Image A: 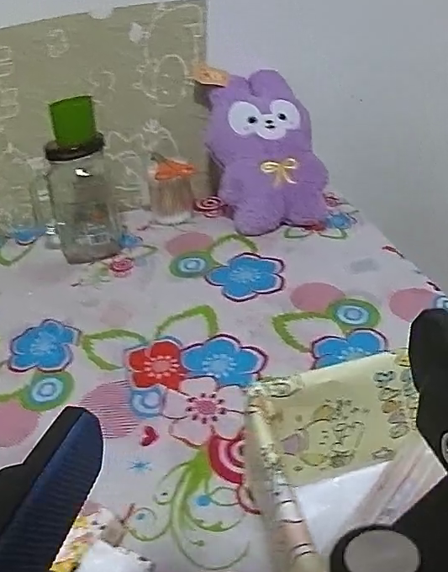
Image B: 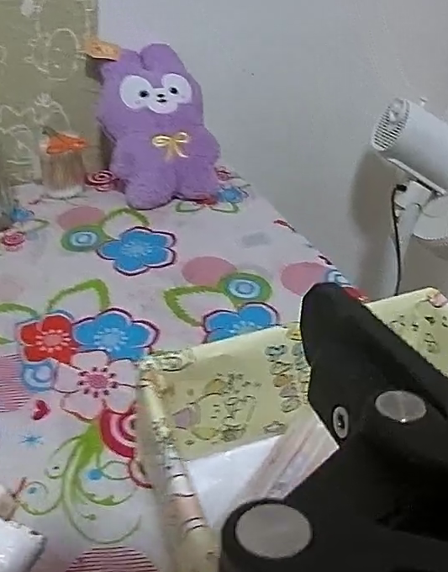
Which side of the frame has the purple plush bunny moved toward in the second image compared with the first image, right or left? left
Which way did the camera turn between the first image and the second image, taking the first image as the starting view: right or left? right
